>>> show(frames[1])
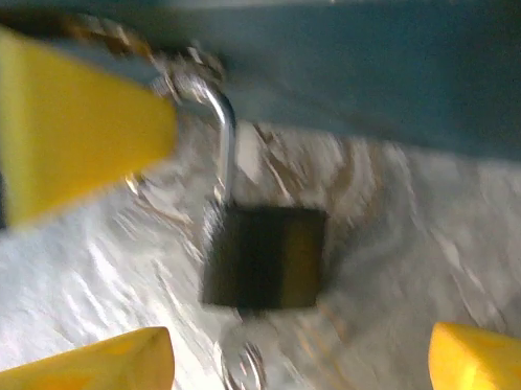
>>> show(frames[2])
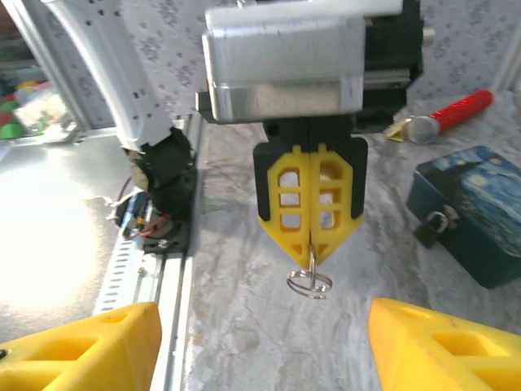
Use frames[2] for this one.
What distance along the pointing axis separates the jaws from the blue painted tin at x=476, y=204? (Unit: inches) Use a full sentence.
Along the tool axis, the blue painted tin at x=476, y=204 sits beyond the tool tip by 11.1 inches.
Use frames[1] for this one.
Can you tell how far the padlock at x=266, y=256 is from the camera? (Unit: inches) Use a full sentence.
The estimated depth of the padlock at x=266, y=256 from the camera is 3.9 inches.
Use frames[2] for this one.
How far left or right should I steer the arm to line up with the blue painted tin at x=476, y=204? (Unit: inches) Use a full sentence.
In the left-right direction, the blue painted tin at x=476, y=204 is displaced from the claw by 10.5 inches to the right.
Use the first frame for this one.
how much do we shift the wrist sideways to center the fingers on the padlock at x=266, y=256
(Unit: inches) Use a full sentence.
Laterally, the padlock at x=266, y=256 lies away from the gripper tips by 0.3 inches to the left.
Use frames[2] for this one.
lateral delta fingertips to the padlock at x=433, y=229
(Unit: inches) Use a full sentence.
To be in line with the padlock at x=433, y=229, the fingertips should slide 9.1 inches to the right.
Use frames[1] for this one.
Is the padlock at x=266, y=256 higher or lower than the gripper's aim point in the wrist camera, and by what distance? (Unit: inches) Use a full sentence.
In the end effector frame, the vertical misalignment between the approach axis and the padlock at x=266, y=256 is 0.6 inches up.
